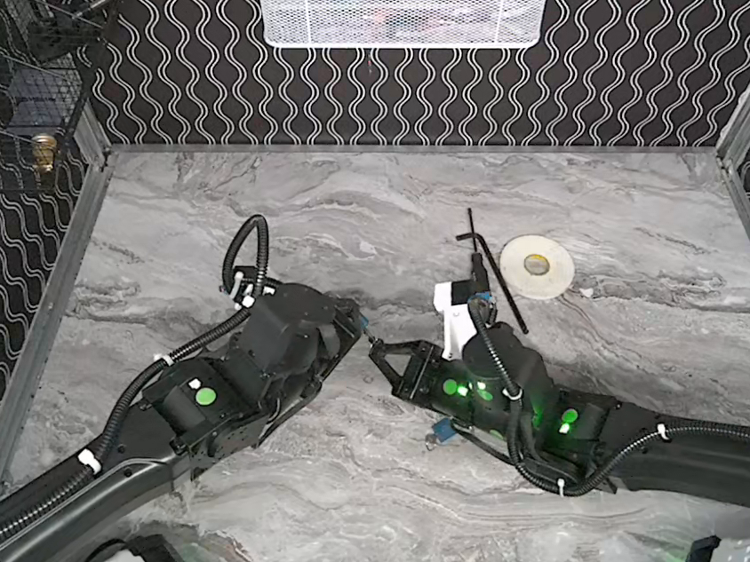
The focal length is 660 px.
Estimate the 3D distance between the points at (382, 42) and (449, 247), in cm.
35.1
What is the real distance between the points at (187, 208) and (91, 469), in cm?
71.1
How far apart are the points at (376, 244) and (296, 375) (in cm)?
52.7
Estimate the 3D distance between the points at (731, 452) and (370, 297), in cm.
59.4
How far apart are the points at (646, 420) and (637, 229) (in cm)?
60.5
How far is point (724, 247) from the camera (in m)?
1.090
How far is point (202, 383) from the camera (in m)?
0.540
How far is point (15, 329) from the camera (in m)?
1.001
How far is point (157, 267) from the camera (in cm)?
106.1
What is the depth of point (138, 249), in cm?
109.0
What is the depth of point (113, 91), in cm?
116.5
